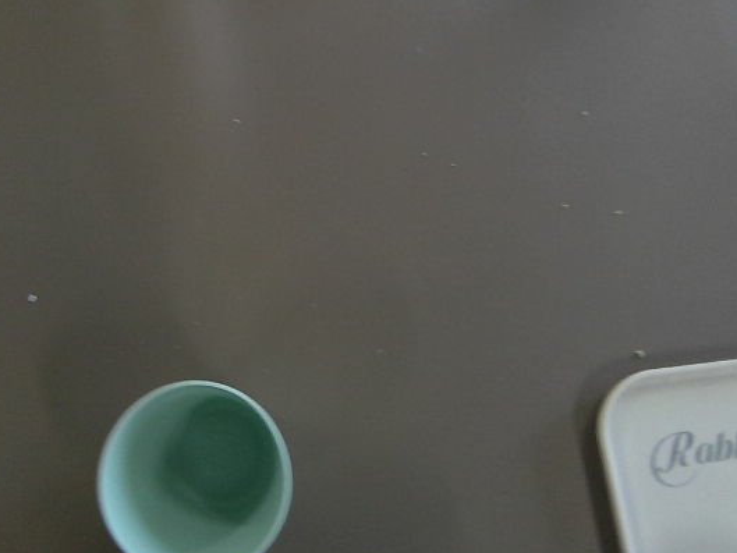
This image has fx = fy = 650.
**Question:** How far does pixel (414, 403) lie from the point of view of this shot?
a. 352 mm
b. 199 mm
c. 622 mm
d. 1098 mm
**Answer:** a.

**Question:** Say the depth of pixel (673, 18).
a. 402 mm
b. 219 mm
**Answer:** a.

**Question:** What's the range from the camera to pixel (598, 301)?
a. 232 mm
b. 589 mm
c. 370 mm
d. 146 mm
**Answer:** c.

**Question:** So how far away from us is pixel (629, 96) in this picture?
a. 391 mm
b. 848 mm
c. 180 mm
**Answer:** a.

